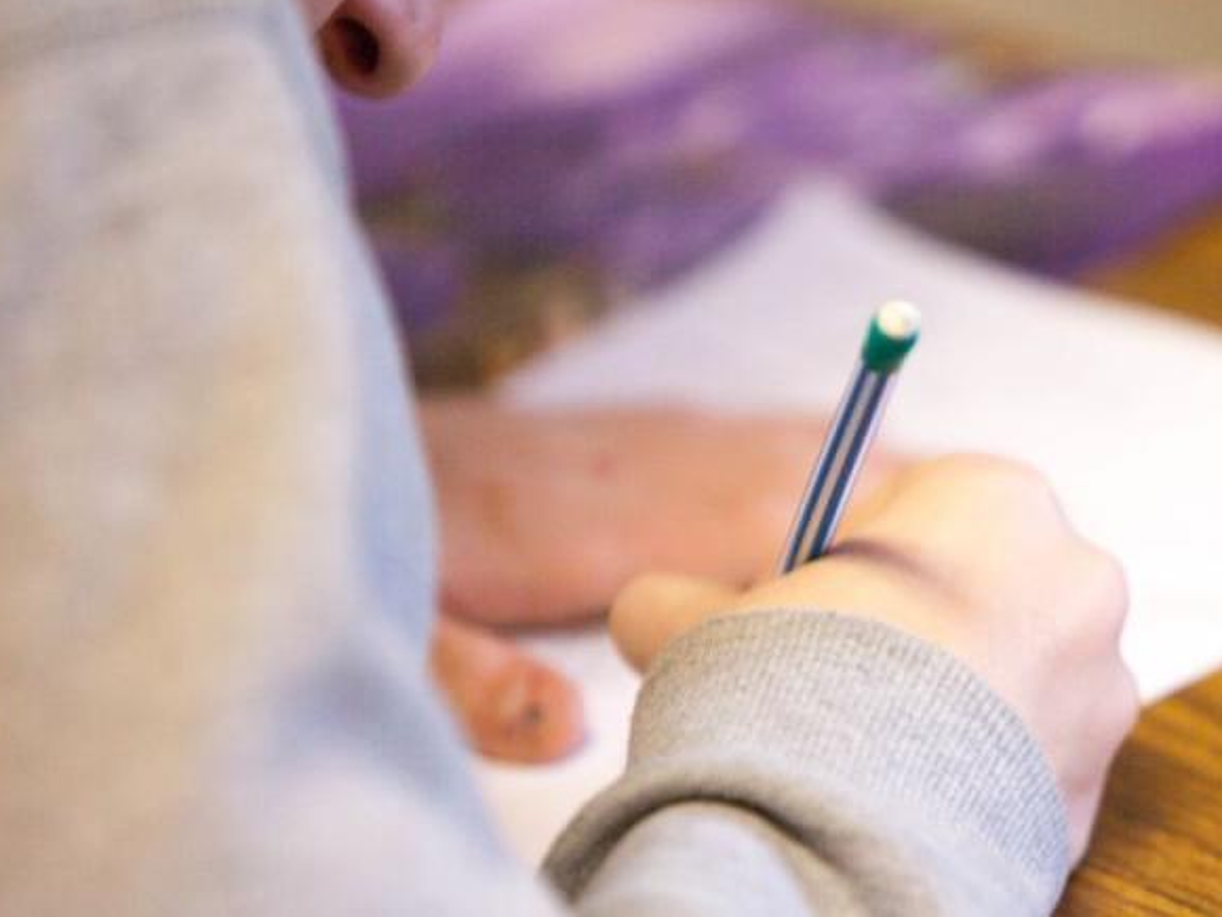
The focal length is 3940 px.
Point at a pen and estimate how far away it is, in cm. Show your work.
Location: (850, 433)
Endpoints: (789, 572), (904, 302)
Size in the image = sqrt((904 - 789)^2 + (572 - 302)^2) = 293 px
True size: about 5.1 cm
Distance = focal length * true size / size in the image = 3940 * 5.1 / 293 = 68.6 cm
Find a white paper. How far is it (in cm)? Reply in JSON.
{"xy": [1081, 407], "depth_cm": 87.1}
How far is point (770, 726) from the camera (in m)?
0.653
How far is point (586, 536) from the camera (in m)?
0.812
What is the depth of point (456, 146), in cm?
105.6
